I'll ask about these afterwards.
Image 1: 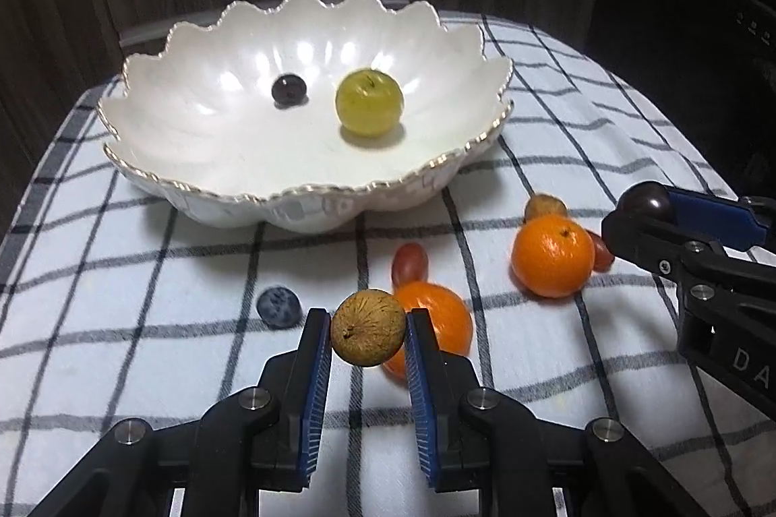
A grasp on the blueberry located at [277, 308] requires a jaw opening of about 0.8 inches.
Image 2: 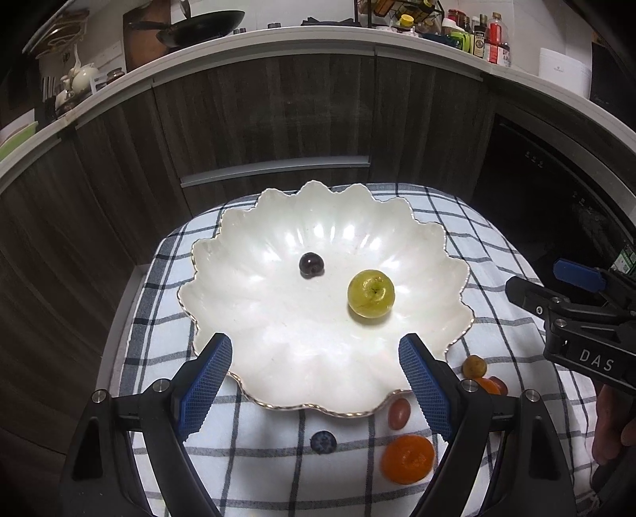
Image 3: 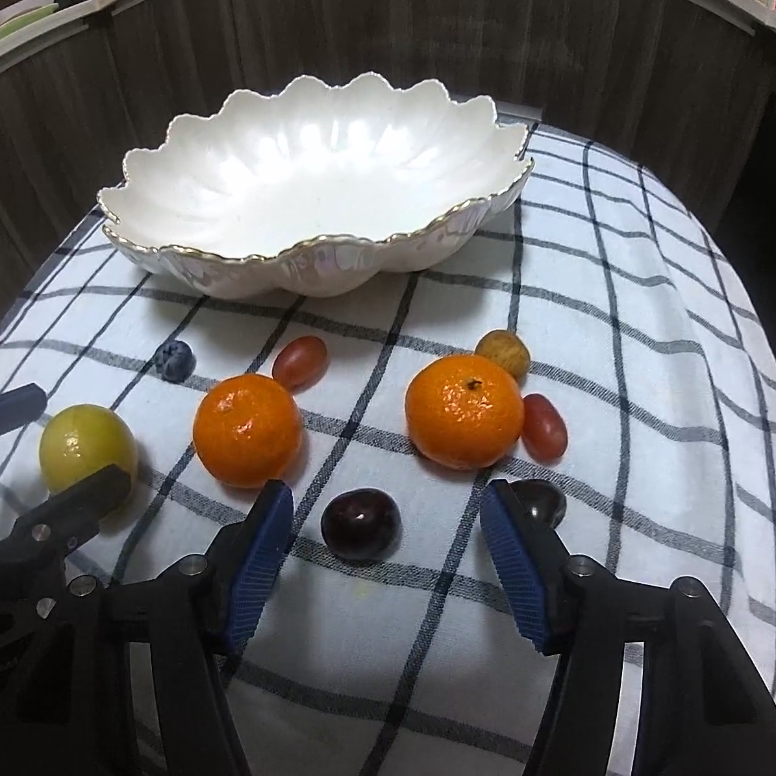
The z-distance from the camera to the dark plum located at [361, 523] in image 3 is 5.0 inches.
